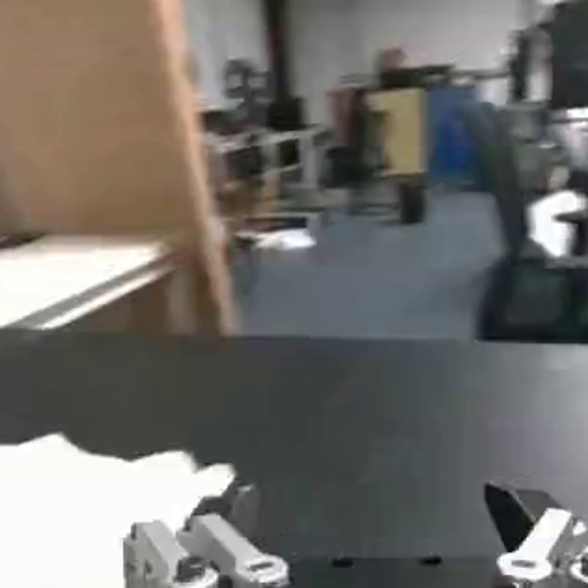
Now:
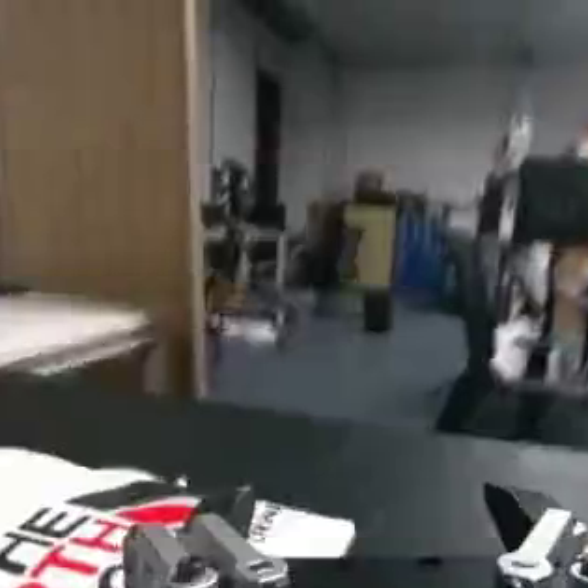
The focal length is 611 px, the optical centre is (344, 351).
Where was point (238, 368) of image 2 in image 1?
[272, 281]
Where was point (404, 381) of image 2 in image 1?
[446, 270]
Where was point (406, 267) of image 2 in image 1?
[440, 149]
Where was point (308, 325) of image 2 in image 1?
[343, 225]
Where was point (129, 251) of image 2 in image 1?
[137, 178]
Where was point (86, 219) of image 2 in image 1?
[88, 151]
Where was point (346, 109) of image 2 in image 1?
out of view
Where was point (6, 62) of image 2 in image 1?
out of view
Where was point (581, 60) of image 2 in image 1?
out of view
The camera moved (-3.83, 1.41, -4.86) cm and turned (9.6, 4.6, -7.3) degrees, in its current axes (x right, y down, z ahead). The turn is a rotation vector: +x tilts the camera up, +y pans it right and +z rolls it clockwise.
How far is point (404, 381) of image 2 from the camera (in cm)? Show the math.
Match in image 1: (446, 270)
Lens distortion: small
With the camera's turn undone = (446, 270) rotated by (-9.6, -4.6, 7.3) degrees = (398, 383)
Disparity in x = 398 - 404 = -6 px, too small to triangulate
Depth ≈ 391.2 cm
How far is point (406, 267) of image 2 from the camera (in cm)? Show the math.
Match in image 1: (440, 149)
Lens distortion: small
With the camera's turn undone = (440, 149) rotated by (-9.6, -4.6, 7.3) degrees = (405, 269)
Disparity in y = 269 - 267 = 2 px, too small to triangulate
Depth ≈ 701.0 cm
